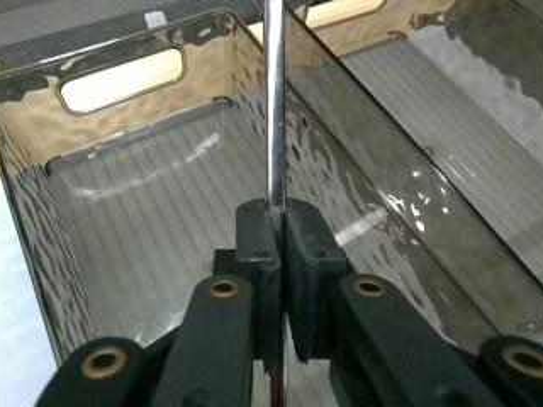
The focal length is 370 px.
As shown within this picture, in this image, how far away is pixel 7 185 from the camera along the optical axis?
0.15 metres

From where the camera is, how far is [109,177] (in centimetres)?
24.7

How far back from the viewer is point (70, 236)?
0.22 metres

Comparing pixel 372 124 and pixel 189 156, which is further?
pixel 189 156

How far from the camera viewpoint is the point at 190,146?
10.52 inches

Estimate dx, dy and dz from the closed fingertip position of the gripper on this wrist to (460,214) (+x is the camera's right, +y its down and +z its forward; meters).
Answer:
(0.089, -0.001, 0.070)

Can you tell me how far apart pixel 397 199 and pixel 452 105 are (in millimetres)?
148

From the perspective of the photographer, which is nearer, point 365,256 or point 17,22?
point 365,256

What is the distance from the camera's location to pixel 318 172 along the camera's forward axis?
0.719ft

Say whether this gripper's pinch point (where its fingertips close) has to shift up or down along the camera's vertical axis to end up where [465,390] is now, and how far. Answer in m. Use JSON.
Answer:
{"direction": "down", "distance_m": 0.018}

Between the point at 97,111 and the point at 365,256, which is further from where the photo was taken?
the point at 97,111

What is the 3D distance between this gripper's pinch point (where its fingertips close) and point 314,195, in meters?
0.12

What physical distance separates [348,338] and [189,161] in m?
0.21

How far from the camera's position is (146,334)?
0.656 feet

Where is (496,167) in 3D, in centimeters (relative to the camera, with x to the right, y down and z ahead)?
(16.9, -2.8, 28.9)

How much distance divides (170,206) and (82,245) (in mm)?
60

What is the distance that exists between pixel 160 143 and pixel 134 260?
0.301ft

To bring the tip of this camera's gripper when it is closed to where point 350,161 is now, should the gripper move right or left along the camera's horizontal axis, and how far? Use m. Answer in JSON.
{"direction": "right", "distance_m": 0.037}

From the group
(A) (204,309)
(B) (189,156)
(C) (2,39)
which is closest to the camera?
(A) (204,309)

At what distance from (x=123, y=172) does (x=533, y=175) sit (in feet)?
0.99

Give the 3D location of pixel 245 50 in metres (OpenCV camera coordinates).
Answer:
(-0.017, -0.100, 0.237)

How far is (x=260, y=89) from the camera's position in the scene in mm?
241

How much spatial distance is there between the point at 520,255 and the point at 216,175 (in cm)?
21.0

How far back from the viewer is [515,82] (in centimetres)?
28.9

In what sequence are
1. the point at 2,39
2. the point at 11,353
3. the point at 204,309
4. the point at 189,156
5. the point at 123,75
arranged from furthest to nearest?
1. the point at 2,39
2. the point at 189,156
3. the point at 123,75
4. the point at 11,353
5. the point at 204,309

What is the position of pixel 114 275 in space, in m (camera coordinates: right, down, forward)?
(-0.094, 0.043, 0.214)

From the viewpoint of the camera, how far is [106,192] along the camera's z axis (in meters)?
0.24
